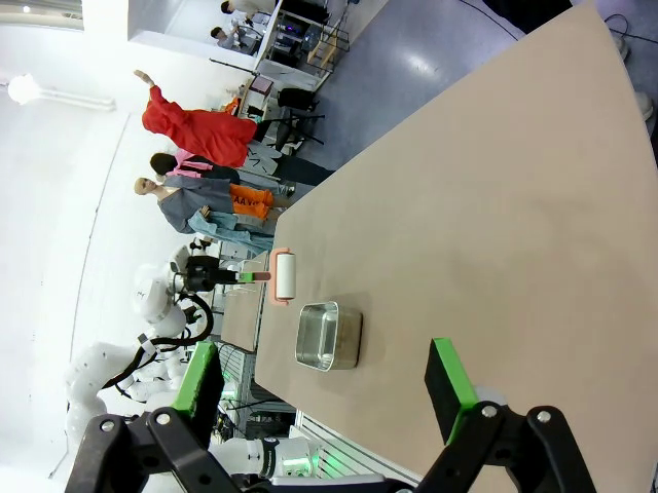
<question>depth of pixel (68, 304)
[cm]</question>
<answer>Maybe 390.2 cm.</answer>
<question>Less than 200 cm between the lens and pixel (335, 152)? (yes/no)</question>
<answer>no</answer>
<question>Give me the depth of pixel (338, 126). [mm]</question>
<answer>Close to 3339 mm.</answer>
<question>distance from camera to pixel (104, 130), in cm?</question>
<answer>Maybe 433.1 cm.</answer>
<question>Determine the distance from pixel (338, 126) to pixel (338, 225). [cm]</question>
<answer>Somewhere around 273.0 cm.</answer>
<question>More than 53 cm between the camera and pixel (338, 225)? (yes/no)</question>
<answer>yes</answer>
